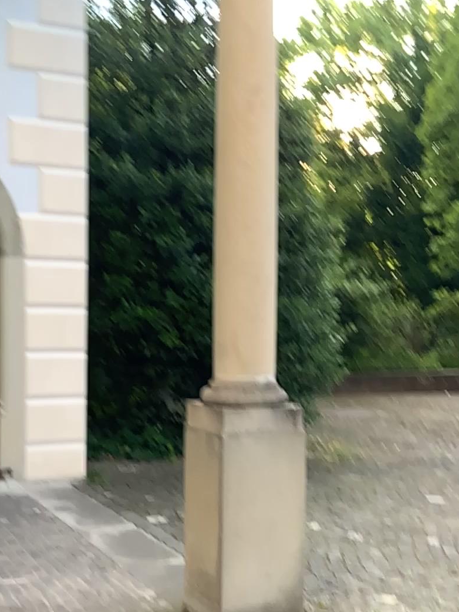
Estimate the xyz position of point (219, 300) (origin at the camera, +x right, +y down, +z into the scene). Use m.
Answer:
(-0.05, -0.03, 4.11)

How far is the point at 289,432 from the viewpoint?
4.29 m

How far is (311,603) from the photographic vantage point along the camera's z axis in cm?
412

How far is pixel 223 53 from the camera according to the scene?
4078 millimetres

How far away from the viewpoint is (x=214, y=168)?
13.4ft

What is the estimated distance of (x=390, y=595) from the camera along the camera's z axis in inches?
166

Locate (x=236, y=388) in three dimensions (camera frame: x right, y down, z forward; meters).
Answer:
(0.03, 0.36, 4.12)

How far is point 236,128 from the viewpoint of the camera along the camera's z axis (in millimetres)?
4084

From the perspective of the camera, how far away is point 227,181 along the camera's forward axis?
4071 millimetres

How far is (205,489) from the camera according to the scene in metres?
4.04

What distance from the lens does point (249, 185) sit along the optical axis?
4.11 metres
